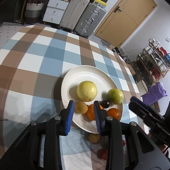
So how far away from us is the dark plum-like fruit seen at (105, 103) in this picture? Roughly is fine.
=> 208 mm
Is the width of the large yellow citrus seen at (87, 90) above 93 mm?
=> No
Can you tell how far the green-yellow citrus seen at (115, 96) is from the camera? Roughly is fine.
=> 213 mm
